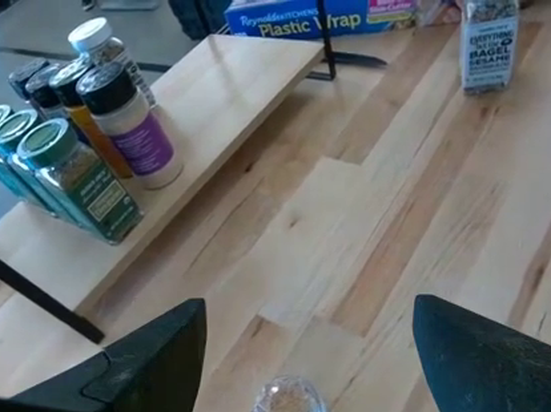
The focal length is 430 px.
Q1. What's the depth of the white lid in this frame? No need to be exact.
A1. ~434 mm.

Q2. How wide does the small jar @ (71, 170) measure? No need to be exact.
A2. ~45 mm.

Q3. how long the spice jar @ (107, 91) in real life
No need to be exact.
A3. ~116 mm.

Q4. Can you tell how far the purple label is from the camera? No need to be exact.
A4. ~380 mm.

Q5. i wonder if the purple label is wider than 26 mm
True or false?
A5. True.

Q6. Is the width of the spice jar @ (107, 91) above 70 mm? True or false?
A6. False.

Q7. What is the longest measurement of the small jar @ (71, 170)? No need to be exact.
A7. ~110 mm.

